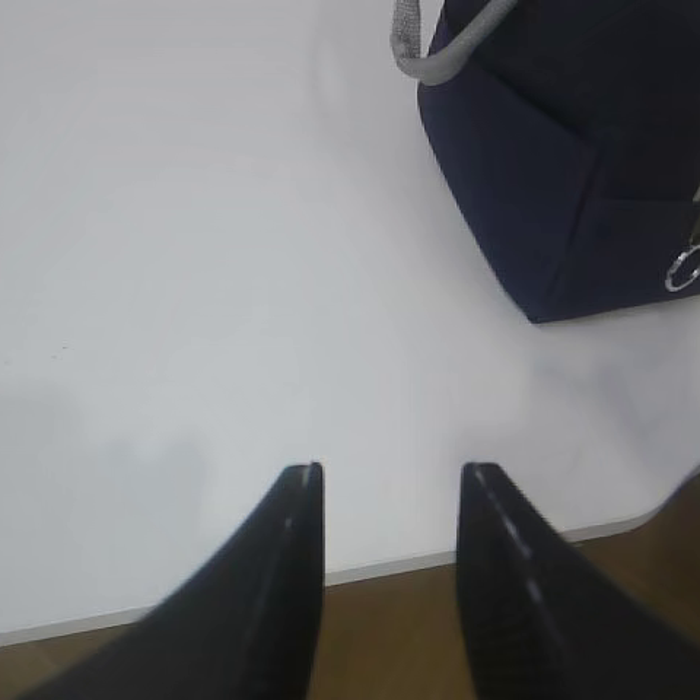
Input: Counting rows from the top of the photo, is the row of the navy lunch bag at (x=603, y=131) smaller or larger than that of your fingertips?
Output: smaller
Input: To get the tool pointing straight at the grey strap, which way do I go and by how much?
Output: 0.9 inches right, 2.5 inches up
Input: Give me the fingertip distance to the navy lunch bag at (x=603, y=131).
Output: 9.7 inches
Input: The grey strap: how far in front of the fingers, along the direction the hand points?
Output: 11.1 inches
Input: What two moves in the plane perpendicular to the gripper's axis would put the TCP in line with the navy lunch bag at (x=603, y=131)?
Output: 3.7 inches right, 1.5 inches up
